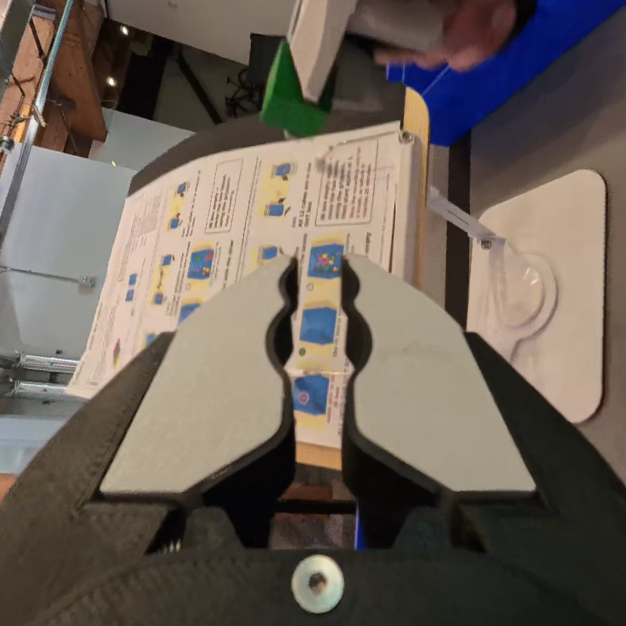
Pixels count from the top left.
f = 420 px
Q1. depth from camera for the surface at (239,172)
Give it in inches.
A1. 16.9 in

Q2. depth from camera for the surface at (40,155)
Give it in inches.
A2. 171.9 in

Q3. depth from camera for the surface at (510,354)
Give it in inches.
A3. 16.6 in

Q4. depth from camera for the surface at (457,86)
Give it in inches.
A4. 18.1 in

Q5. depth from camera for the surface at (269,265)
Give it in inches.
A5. 4.6 in

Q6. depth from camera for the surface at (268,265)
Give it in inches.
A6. 4.6 in

